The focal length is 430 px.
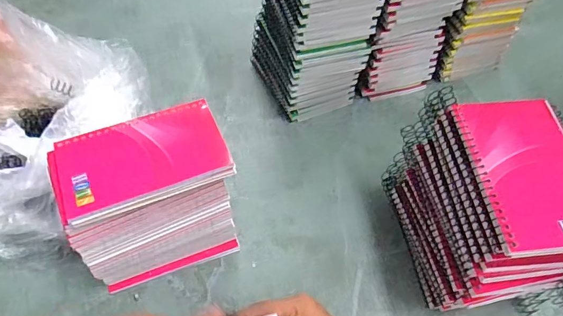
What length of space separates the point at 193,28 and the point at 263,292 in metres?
0.413

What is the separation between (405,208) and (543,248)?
0.509 feet

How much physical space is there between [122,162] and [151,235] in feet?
0.231

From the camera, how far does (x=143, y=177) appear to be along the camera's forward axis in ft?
1.126

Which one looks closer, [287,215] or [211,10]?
[287,215]

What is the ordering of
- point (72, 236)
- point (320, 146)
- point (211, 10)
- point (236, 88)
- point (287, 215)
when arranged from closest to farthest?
point (72, 236), point (287, 215), point (320, 146), point (236, 88), point (211, 10)

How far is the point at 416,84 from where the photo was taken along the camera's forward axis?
1.873ft

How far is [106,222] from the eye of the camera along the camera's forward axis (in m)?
0.338

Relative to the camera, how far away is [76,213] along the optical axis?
0.322 meters

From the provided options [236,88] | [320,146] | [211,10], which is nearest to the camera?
[320,146]

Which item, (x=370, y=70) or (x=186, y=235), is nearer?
(x=186, y=235)

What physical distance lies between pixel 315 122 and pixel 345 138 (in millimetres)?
43

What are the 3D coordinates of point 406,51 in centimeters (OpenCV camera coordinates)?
(15.5, -13.0, 53.0)

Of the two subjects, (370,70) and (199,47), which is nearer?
(370,70)

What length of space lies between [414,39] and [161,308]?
1.360 ft

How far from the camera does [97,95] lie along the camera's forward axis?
0.431 meters

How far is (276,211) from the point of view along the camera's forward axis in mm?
461

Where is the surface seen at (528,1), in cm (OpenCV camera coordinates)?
(29.9, -18.8, 52.0)

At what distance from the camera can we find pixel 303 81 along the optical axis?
498 mm

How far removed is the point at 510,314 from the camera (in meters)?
0.393

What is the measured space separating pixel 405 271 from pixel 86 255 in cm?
29.4

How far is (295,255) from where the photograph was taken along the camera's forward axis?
431 mm

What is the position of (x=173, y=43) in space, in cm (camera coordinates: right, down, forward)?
(-15.2, -16.1, 62.7)
